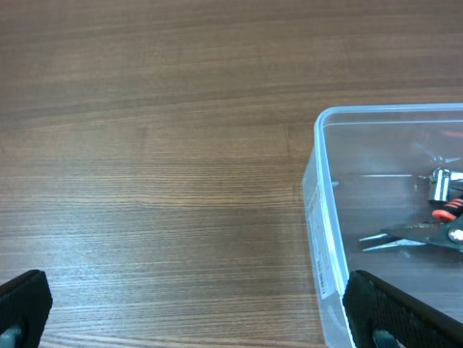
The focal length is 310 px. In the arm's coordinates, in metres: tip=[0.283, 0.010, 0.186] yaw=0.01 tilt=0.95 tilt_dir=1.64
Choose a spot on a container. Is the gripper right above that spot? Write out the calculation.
Container: pixel (383, 144)
Going straight down, the gripper lands at: (215, 323)
Error right in the picture ≈ 0.153 m
Error up in the picture ≈ 0.142 m
Picture right, in the arm's axes = (cos(yaw), sin(yaw)) = (cos(0.01), sin(0.01)) = (1.000, 0.010)
Picture up, in the arm's axes = (-sin(yaw), cos(yaw)) = (-0.010, 1.000)
Move = error right * picture right + error up * picture up = 0.153 * (1.000, 0.010) + 0.142 * (-0.010, 1.000) = (0.152, 0.144) m
Goal = tip + move = (0.283, 0.010) + (0.152, 0.144) = (0.435, 0.154) m
Length of the move = sqrt(0.152^2 + 0.144^2) = 0.209 m
Lined up (within 0.02 m)? 0.209 >= 0.02, so no
